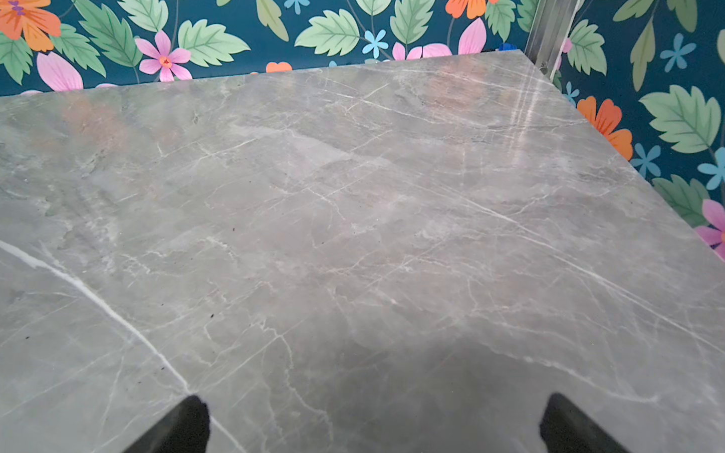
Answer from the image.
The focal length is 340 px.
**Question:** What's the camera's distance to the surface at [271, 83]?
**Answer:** Approximately 37.5 centimetres

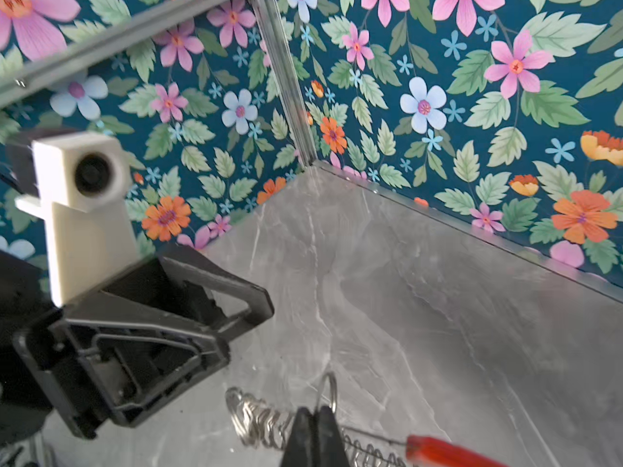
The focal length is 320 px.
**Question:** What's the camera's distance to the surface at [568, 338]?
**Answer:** Approximately 41.1 centimetres

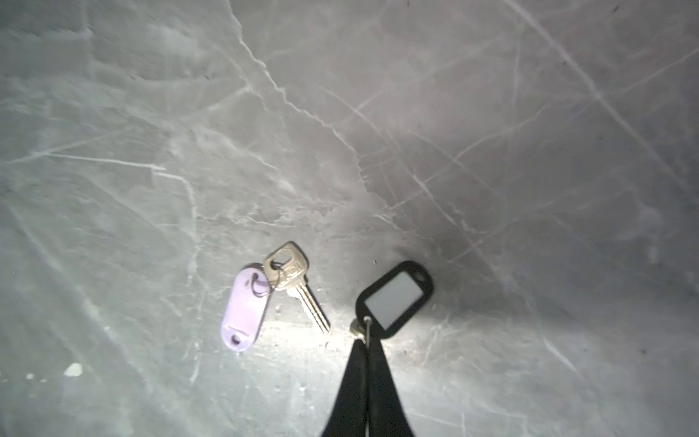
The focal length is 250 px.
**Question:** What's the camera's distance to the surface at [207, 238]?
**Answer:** Approximately 14.9 centimetres

